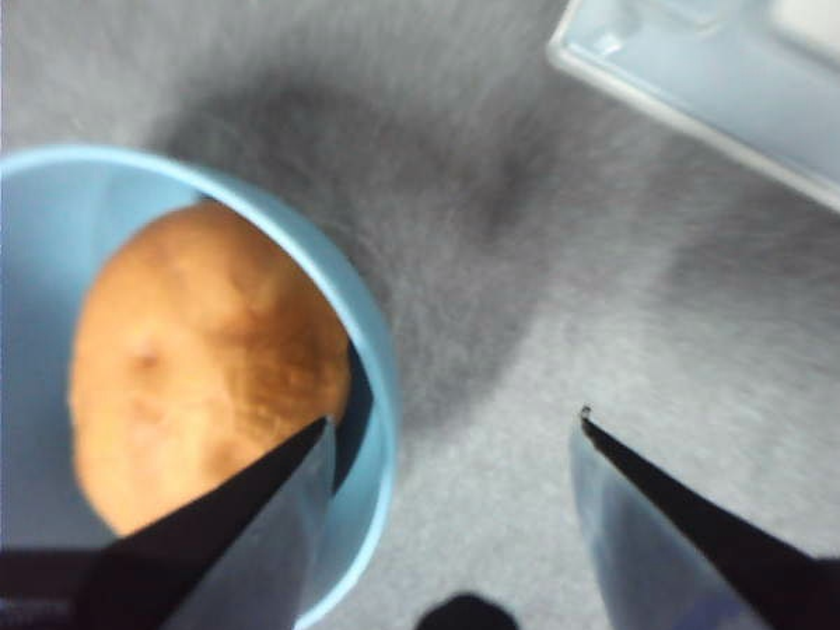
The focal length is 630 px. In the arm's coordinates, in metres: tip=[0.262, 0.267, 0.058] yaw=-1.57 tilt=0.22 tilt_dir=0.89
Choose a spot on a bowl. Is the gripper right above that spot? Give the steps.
Bowl: at (76, 200)
Where the gripper would land: (486, 362)
Offset right in the image ≈ -0.091 m
Offset up in the image ≈ 0.045 m
Image right, in the arm's axes = (cos(yaw), sin(yaw)) = (cos(-1.57), sin(-1.57)) = (0.001, -1.000)
Image up, in the arm's axes = (-sin(yaw), cos(yaw)) = (1.000, 0.001)
Move = offset right × image right + offset up × image up = -0.091 × (0.001, -1.000) + 0.045 × (1.000, 0.001) = (0.045, 0.091) m
New position = tip + move = (0.262, 0.267) + (0.045, 0.091) = (0.307, 0.358) m
Length of the move = √(0.045² + 0.091²) = 0.102 m
Lined up (within 0.02 m)? 0.102 ≥ 0.02, so no
